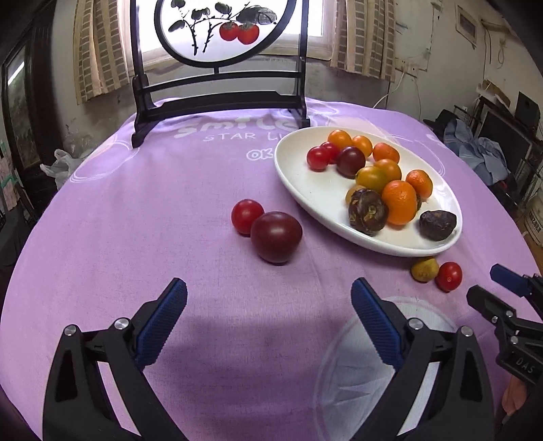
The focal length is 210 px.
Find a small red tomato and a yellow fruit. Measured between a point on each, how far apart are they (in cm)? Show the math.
Small red tomato: pixel (247, 210), depth ≈ 18.2 cm
Yellow fruit: pixel (425, 270), depth ≈ 14.7 cm
Gap across the image ≈ 16.9 cm
Depth gap = 18.2 - 14.7 = 3.5 cm
Distance = √(gap across the image² + depth gap²) = √(16.9² + 3.5²) = 17.3 cm
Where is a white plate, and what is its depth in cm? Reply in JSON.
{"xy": [321, 192], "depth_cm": 22.9}
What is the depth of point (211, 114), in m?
0.41
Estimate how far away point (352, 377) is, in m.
0.11
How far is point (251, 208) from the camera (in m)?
0.18
